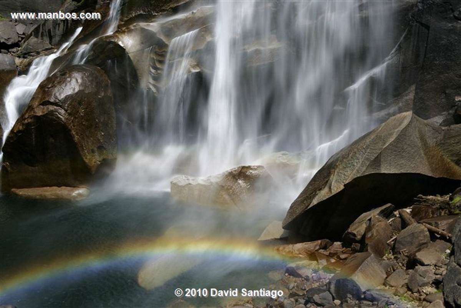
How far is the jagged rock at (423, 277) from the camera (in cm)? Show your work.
Endpoints: (407, 278), (434, 278)
True span ≈ 26.4 cm
Span in the image = 434 − 407 = 27 px
Focal length ≈ 460 px
Depth = focal length × true span ÷ span in the image = 460 × 26.4 ÷ 27 = 449.8 cm
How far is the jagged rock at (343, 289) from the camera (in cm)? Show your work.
Endpoints: (328, 290), (361, 288)
True span ≈ 32.8 cm
Span in the image = √((361 − 328)² + (290 − 288)²) = 33 px
Depth = focal length × true span ÷ span in the image = 460 × 32.8 ÷ 33 = 457.2 cm
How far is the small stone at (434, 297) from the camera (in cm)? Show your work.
Endpoints: (424, 299), (443, 296)
True span ≈ 17.7 cm
Span in the image = √((443 − 424)² + (299 − 296)²) = 19 px
Depth = focal length × true span ÷ span in the image = 460 × 17.7 ÷ 19 = 428.5 cm
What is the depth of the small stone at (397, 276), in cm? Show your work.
Endpoints: (385, 279), (407, 279)
True span ≈ 22.0 cm
Span in the image = 407 − 385 = 22 px
Depth = focal length × true span ÷ span in the image = 460 × 22.0 ÷ 22 = 460.0 cm
